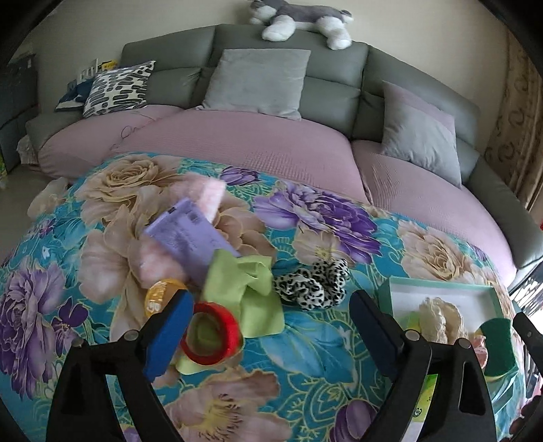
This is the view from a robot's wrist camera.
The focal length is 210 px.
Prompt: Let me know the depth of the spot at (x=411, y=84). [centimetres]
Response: 68.4 centimetres

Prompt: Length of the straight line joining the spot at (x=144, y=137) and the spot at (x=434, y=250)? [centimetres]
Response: 76.3 centimetres

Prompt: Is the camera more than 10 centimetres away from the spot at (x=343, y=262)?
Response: Yes

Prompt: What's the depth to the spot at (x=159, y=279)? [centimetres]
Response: 18.5 centimetres

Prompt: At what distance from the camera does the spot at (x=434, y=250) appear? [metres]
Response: 0.304 metres

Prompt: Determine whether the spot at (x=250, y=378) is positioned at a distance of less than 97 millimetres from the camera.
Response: No

